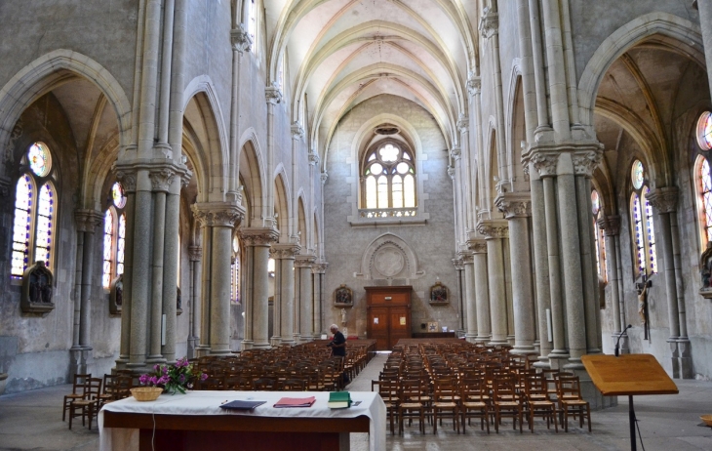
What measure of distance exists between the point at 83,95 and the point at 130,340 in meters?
10.1

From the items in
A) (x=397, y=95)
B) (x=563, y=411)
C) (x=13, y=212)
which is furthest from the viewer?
(x=397, y=95)

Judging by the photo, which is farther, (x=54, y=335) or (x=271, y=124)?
(x=271, y=124)

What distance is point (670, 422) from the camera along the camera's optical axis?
35.3ft

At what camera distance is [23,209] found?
61.6 ft

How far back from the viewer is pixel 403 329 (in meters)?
38.5

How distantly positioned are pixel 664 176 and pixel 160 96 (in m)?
15.7

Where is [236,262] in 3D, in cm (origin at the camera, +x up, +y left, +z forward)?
(-227, 743, 3834)

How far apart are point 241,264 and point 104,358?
1699 centimetres

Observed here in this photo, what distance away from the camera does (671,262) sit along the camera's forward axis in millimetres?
19734

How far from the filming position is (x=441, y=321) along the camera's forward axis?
38.7 meters

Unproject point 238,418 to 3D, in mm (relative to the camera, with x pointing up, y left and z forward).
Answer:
(-1900, 1159, 6086)

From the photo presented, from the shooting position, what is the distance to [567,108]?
1323 centimetres

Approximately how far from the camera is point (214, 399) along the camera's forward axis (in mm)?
6727

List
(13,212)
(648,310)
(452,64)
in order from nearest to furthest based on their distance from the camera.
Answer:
1. (13,212)
2. (648,310)
3. (452,64)

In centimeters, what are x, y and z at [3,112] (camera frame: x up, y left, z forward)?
(273, 853, 1493)

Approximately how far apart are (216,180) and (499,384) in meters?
11.7

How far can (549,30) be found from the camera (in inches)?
532

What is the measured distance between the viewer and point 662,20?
1350 centimetres

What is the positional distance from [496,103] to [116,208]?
592 inches

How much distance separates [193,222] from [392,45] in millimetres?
14904

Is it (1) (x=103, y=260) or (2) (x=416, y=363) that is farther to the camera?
(1) (x=103, y=260)

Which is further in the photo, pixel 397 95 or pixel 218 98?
pixel 397 95
